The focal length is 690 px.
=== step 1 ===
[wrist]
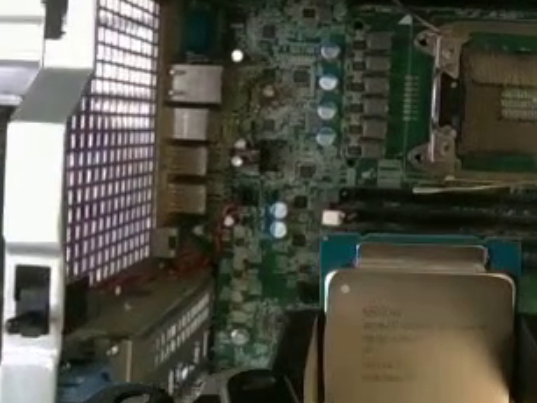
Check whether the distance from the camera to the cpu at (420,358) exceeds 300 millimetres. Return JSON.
{"result": false}
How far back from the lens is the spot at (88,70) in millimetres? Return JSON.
{"result_mm": 210}
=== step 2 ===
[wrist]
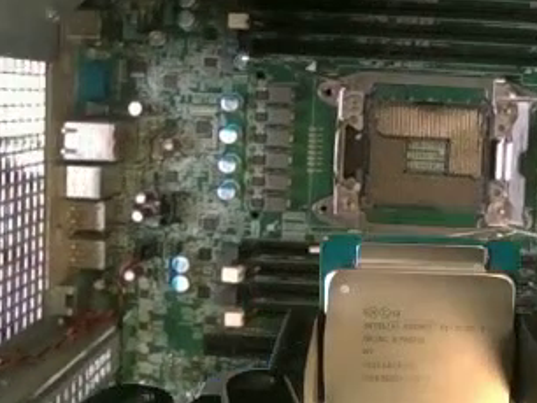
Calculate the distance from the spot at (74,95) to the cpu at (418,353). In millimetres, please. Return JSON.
{"result_mm": 235}
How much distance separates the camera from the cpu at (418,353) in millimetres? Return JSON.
{"result_mm": 142}
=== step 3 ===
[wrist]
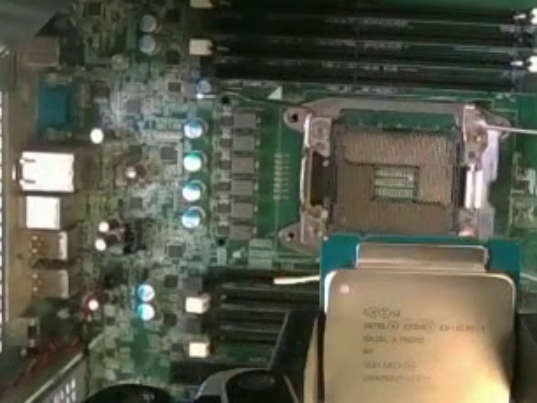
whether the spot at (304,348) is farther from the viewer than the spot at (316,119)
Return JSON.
{"result": false}
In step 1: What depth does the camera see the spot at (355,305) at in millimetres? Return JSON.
{"result_mm": 140}
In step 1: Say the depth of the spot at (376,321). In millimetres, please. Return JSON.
{"result_mm": 139}
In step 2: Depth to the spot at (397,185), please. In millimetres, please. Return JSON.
{"result_mm": 323}
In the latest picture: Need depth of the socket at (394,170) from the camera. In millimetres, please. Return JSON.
{"result_mm": 315}
